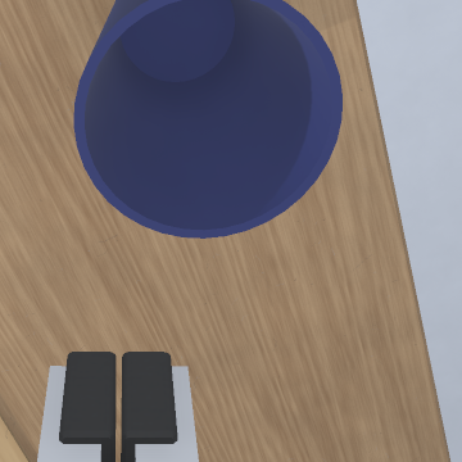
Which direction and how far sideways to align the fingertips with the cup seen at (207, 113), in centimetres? 3.2cm to the right.
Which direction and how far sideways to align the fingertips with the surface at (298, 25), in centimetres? 4.7cm to the right.
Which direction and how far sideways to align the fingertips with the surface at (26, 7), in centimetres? 3.9cm to the left.
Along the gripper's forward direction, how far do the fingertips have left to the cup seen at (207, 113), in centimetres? The cup seen at (207, 113): 19.2cm.
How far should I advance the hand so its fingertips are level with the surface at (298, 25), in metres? The surface at (298, 25) is 0.119m ahead.
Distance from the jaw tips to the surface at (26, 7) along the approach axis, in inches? Roughly 9.0in ahead of the tips.
